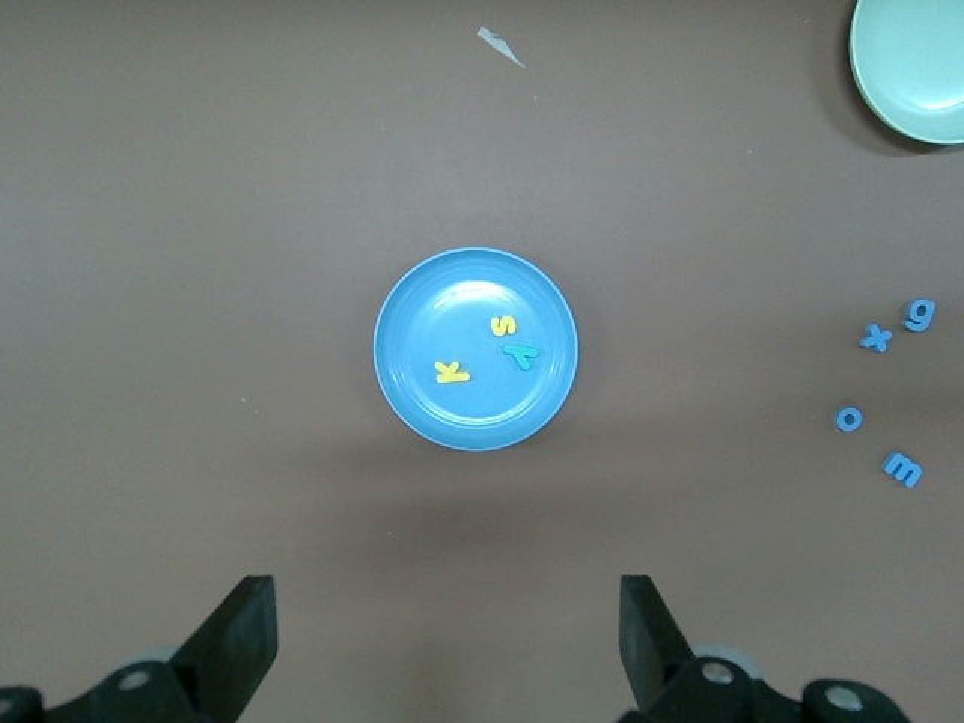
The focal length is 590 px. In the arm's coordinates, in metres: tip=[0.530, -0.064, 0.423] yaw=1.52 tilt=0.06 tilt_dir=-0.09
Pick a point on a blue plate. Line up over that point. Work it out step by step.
Blue plate: at (476, 345)
Spot straight below the gripper: (477, 369)
Gap right in the picture ≈ -0.001 m
Gap up in the picture ≈ 0.024 m
Picture right, in the arm's axes = (cos(yaw), sin(yaw)) = (cos(1.52), sin(1.52)) = (0.051, 0.999)
Picture up, in the arm's axes = (-sin(yaw), cos(yaw)) = (-0.999, 0.051)
Move = gap right × picture right + gap up × picture up = -0.001 × (0.051, 0.999) + 0.024 × (-0.999, 0.051) = (-0.024, 0.000) m
Goal = tip + move = (0.530, -0.064) + (-0.024, 0.000) = (0.506, -0.064) m
Distance to move = √((-0.024)² + 0.000²) = 0.024 m
Lined up to begin with (within 0.02 m)? 0.024 ≥ 0.02, so no
